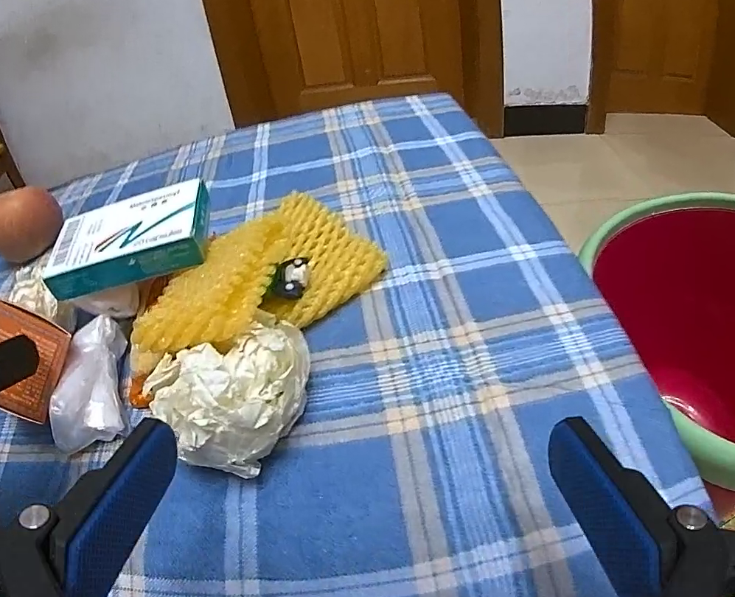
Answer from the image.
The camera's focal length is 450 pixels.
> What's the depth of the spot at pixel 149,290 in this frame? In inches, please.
8.6
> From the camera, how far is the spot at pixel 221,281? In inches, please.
7.0
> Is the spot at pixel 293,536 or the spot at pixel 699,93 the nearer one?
spot at pixel 293,536
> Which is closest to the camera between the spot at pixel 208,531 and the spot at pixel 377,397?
spot at pixel 208,531
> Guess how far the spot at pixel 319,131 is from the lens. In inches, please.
15.6
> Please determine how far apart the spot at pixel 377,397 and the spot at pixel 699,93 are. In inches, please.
94.4
